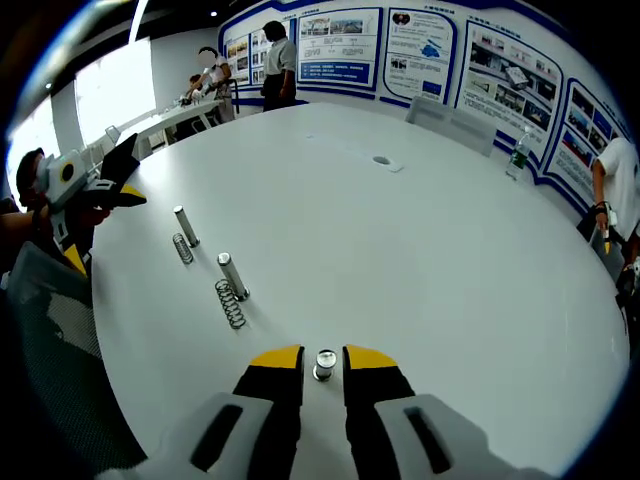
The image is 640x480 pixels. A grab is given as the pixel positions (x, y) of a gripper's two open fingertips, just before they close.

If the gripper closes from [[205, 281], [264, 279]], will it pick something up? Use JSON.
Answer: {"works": true}

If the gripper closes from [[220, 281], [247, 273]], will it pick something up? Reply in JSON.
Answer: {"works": true}

